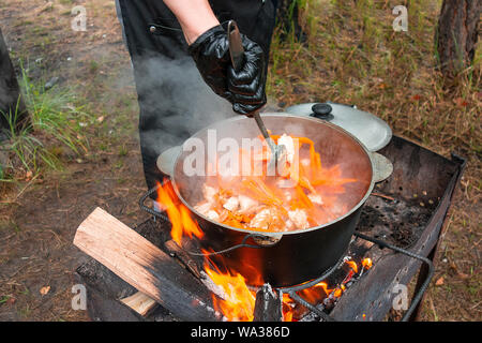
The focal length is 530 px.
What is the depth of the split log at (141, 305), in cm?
92.2
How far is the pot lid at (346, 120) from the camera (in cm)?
111.6
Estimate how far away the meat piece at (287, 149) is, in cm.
93.1
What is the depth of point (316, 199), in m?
0.93
